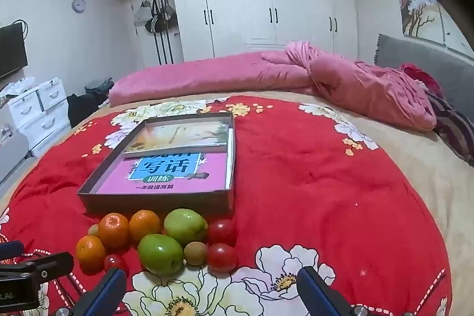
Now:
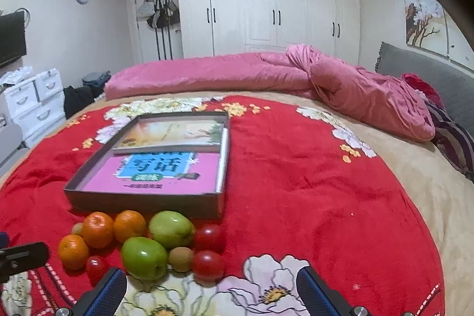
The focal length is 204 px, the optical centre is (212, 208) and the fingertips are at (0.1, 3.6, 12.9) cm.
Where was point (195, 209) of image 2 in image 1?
[207, 205]
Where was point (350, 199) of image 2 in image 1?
[354, 191]
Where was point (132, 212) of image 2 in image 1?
[146, 211]
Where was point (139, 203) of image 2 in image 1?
[152, 203]
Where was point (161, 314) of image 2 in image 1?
[179, 306]
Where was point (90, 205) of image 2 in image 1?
[104, 207]
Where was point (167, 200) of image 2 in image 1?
[178, 198]
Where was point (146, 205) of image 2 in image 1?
[159, 204]
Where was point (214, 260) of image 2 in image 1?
[227, 253]
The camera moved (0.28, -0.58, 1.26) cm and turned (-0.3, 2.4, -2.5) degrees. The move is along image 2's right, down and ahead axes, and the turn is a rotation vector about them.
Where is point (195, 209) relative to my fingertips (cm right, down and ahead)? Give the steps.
In image 1: (207, 205)
Lens distortion: small
With the camera's turn undone = (207, 205) rotated by (0.3, -2.4, 2.5) degrees = (199, 204)
Shift in y = 204 − 209 = -5 px, too small to triangulate
Depth ≈ 22.9 cm
Right of the camera = (x − centre x) × depth / focal length = (195 − 212) × 22.9 / 204 = -1.9 cm
Down from the camera = (y − centre y) × depth / focal length = (209 − 208) × 22.9 / 204 = 0.1 cm
From the fingertips = (right, down, depth) − fingertips = (-1.9, 0.1, 22.9) − (0.1, 3.6, 12.9) = (-2.0, -3.5, 10.0) cm
Would the fingertips close on that exact spot? no
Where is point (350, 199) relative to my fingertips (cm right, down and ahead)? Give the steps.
In image 1: (354, 191)
Lens distortion: too large to triangulate
Depth ≈ 23.9 cm
Right of the camera ≈ 19.4 cm
Down from the camera ≈ -1.3 cm
From the fingertips = (right, down, depth) − fingertips = (19.4, -1.3, 23.9) − (0.1, 3.6, 12.9) = (19.3, -4.9, 11.0) cm
Would the fingertips close on that exact spot? no
